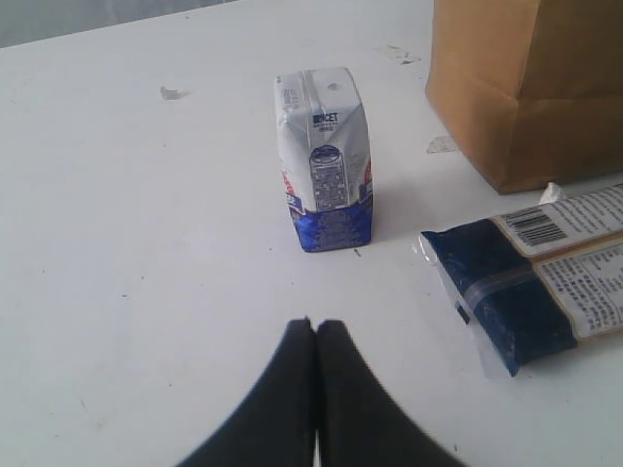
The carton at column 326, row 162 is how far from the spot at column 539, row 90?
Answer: About 12.8 cm.
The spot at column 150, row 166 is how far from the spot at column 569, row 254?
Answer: About 30.8 cm.
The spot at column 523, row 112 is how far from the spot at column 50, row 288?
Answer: About 30.8 cm.
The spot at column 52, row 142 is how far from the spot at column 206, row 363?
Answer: About 29.4 cm.
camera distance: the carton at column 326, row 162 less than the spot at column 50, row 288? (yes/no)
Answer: yes
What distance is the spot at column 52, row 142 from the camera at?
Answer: About 46.5 cm from the camera.
